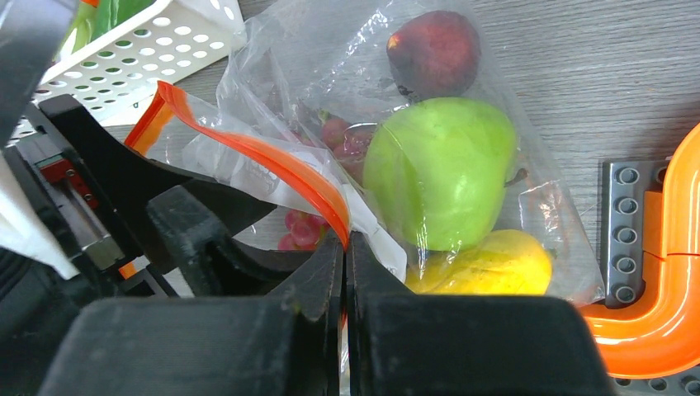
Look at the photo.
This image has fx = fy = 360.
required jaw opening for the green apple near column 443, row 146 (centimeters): 6.6
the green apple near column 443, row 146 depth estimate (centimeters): 15.6
